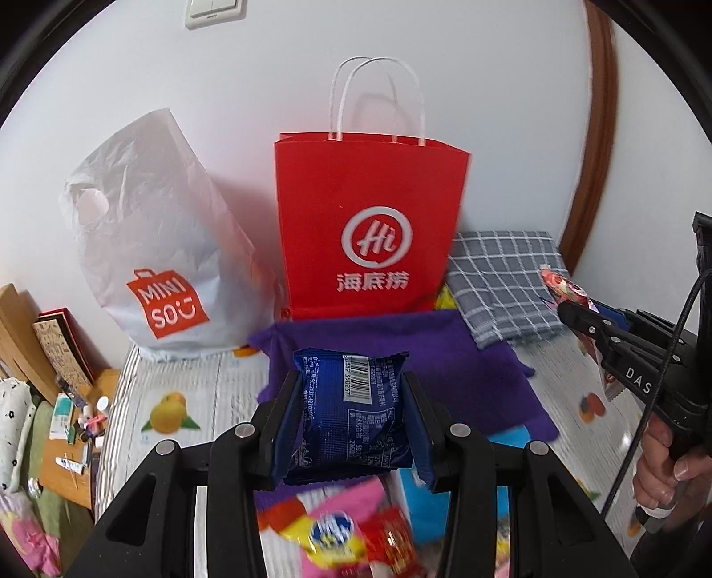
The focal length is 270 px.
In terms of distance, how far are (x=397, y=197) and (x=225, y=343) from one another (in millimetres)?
291

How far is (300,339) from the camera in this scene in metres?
0.370

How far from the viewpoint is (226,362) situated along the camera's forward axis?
0.354 meters

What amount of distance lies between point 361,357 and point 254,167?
0.356 metres

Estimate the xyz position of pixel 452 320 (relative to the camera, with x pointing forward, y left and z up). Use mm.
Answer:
(404, -158, -19)

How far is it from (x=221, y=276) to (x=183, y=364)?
6.73 inches

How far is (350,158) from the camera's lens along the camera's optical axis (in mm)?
251

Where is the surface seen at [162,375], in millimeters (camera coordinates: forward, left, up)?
(322, 275, -97)

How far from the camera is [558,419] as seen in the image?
0.955ft

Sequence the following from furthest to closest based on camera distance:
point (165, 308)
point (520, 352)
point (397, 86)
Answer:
point (520, 352), point (397, 86), point (165, 308)

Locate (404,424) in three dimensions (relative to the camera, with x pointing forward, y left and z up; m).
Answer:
(0.099, -0.021, -0.045)

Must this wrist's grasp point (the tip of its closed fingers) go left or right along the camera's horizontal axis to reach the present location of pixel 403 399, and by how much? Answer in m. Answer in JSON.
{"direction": "right", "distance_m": 0.021}

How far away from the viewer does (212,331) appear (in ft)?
1.044

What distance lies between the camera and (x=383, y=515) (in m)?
0.172

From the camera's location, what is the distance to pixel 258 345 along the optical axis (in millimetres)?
347

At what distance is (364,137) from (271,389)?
36.3 cm

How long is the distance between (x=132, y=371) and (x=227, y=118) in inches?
15.94

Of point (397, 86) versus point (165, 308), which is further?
point (397, 86)

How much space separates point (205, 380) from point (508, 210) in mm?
634

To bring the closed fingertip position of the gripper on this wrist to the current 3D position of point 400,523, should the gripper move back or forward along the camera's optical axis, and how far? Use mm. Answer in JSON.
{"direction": "forward", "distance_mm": 38}

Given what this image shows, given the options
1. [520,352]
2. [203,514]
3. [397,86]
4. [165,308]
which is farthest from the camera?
[520,352]

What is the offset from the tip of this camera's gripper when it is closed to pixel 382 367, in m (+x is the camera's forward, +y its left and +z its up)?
(-0.014, -0.014, 0.009)

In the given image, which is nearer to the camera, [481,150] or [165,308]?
[165,308]

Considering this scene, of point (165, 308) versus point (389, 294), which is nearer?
point (165, 308)

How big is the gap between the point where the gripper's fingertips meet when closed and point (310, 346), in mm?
251

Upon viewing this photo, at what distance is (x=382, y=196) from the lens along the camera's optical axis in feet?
0.937

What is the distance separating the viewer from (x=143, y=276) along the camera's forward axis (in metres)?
0.243
